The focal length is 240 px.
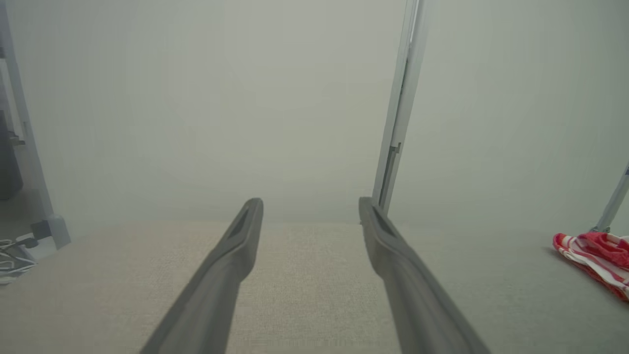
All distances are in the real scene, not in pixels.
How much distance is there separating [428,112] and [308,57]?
38.5cm

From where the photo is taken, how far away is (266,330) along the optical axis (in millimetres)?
242

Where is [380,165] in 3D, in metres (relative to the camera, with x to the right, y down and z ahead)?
(0.208, -0.020, 0.743)

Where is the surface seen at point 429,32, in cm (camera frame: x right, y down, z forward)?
(32.0, -38.2, 64.6)

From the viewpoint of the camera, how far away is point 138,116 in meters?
0.59

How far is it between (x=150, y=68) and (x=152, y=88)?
4.6 centimetres

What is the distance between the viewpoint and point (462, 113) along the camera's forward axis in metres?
0.72

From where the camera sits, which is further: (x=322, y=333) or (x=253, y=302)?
(x=253, y=302)

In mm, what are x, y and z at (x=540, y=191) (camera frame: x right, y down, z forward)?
(794, 67, 811)

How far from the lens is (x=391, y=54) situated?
2.123 feet

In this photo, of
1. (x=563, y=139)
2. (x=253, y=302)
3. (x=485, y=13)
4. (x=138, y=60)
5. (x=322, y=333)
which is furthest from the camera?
(x=563, y=139)

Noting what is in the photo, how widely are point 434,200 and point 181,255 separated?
0.75 m

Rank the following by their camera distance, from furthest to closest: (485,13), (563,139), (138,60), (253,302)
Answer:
(563,139)
(485,13)
(138,60)
(253,302)

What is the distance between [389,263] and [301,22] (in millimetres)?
649

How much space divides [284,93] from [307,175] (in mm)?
236

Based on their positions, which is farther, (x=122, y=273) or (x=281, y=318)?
(x=122, y=273)

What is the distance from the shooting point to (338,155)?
27.95 inches

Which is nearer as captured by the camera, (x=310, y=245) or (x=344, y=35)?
(x=310, y=245)

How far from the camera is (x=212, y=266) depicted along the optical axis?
0.07 meters

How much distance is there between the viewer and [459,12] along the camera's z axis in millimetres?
633

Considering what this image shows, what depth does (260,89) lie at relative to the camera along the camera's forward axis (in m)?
0.62

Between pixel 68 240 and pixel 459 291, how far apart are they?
0.97 m

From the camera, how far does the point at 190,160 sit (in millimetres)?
644
